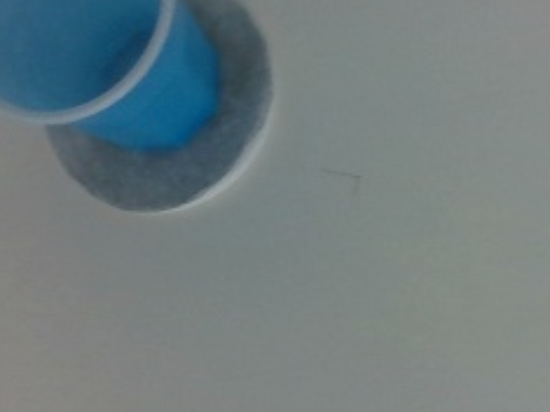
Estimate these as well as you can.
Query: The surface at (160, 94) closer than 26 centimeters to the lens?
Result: no
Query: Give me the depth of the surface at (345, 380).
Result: about 37.8 centimeters
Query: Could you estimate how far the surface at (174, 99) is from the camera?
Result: about 35.9 centimeters
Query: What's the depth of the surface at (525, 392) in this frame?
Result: about 36.0 centimeters
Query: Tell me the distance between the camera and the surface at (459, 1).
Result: about 39.7 centimeters
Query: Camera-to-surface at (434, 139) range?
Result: about 38.8 centimeters
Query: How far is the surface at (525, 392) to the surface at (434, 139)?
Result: about 9.8 centimeters
